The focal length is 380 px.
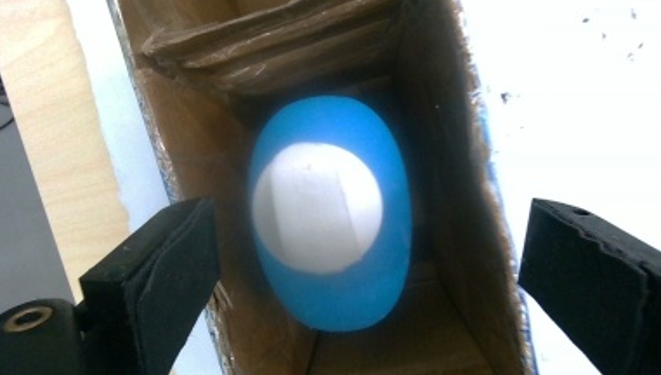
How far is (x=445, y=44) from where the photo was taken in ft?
0.40

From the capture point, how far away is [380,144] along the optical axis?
11.7 centimetres

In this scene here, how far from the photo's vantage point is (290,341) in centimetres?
18.2

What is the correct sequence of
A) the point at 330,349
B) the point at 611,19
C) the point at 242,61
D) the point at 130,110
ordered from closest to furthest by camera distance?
the point at 242,61, the point at 330,349, the point at 611,19, the point at 130,110

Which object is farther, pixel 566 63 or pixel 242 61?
pixel 566 63

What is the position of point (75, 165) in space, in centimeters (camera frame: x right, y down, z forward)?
(-21.9, -1.9, 32.2)

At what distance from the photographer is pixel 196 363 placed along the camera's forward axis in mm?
309

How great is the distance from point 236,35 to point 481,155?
0.10 m

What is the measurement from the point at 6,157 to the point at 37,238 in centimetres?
24.1

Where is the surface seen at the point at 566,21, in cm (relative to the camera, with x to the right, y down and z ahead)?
(16.8, -11.8, 26.6)

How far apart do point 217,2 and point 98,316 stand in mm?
219

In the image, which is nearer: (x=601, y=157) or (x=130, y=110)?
(x=601, y=157)

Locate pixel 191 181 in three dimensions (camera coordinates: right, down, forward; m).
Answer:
(-0.049, -0.002, 0.134)

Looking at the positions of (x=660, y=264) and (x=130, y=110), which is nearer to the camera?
(x=660, y=264)

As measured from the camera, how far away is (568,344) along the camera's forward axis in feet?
0.92

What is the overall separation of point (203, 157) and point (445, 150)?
97 mm

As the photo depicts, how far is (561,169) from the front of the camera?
272mm

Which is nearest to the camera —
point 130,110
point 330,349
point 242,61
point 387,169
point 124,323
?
point 124,323

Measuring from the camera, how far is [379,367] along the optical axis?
185 mm

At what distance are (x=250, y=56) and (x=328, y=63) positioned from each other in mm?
51

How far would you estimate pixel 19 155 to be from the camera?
1034 mm

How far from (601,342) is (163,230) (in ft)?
0.29

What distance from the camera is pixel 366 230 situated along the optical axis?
0.303ft
